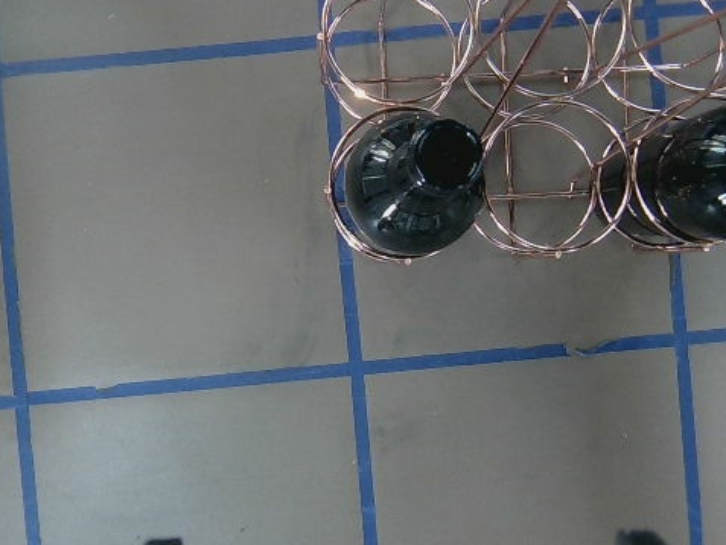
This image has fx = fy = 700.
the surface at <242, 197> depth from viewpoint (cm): 50.9
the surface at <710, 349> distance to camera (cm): 51.7
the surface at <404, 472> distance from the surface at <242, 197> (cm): 23.2
